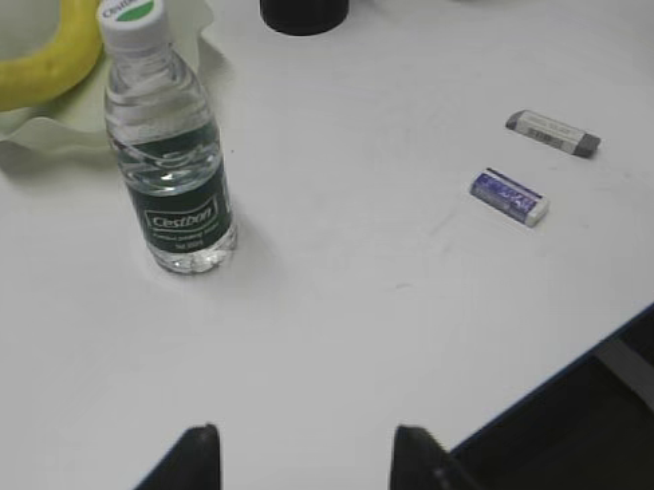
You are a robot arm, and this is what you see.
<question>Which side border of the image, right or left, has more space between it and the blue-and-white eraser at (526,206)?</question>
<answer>left</answer>
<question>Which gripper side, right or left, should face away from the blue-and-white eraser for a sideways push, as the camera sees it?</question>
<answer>left</answer>
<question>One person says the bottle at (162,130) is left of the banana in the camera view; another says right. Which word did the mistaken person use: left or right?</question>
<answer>left</answer>
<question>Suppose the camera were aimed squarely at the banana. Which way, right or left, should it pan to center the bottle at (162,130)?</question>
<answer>right</answer>
